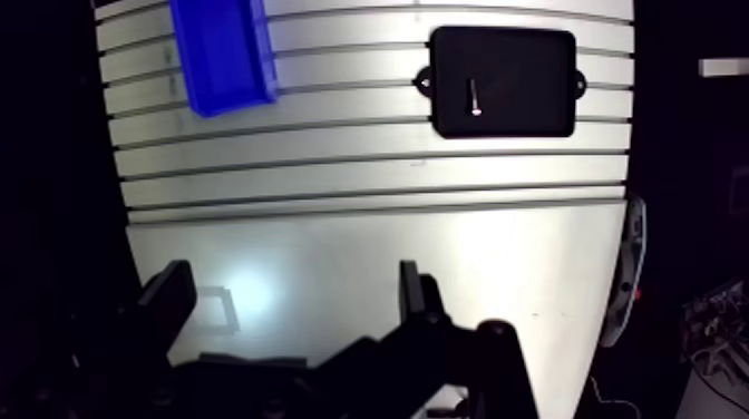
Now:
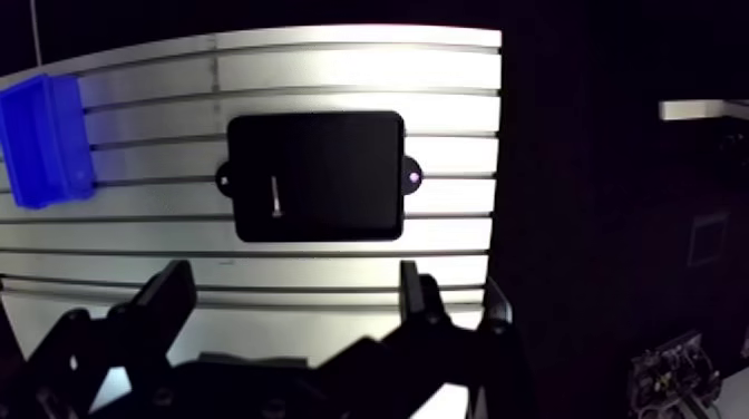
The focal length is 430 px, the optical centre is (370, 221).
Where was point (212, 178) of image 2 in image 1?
[409, 82]
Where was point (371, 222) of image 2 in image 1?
[550, 122]
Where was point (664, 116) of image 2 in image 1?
[703, 72]
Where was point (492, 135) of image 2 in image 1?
[628, 56]
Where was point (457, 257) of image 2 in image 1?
[606, 156]
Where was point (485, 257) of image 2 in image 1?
[626, 157]
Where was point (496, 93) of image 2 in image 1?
[630, 23]
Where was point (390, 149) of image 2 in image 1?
[563, 62]
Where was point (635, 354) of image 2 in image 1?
[686, 300]
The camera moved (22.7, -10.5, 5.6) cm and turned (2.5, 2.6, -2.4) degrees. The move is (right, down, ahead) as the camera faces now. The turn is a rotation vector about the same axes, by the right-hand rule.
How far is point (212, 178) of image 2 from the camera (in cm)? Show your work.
Match in image 1: (409, 82)
Lens distortion: too large to triangulate
Estimated depth ≈ 49.6 cm
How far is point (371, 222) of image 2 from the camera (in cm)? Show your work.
Match in image 1: (550, 122)
Lens distortion: too large to triangulate
Estimated depth ≈ 50.9 cm
